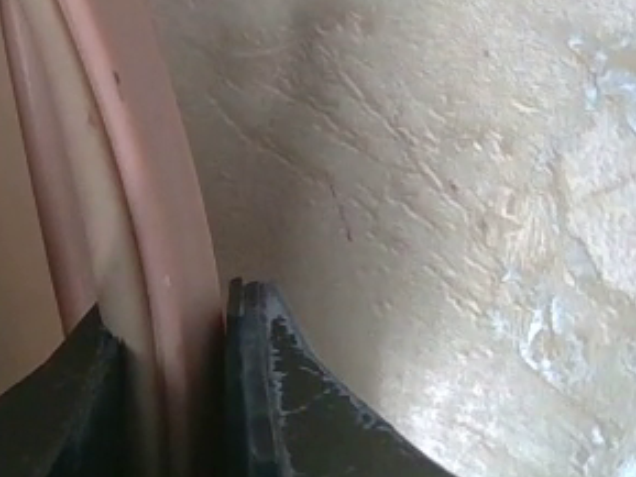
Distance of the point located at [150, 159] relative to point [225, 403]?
3.1 cm.

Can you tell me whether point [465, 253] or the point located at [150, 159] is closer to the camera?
The point located at [150, 159].

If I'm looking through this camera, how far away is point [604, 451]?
19.0 cm.

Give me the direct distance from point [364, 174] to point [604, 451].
6.9 cm.

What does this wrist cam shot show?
A close-up of a smooth pinkish strip running down the left into dark gripper jaws, with a worn, scratched beige surface behind it.

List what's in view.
Dark gripper fingers, a pinkish curved strip or rim, and a scuffed beige surface with whitish patches.

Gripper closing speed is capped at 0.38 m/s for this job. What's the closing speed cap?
0.38 m/s

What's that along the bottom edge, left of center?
Dark, worn gripper fingers

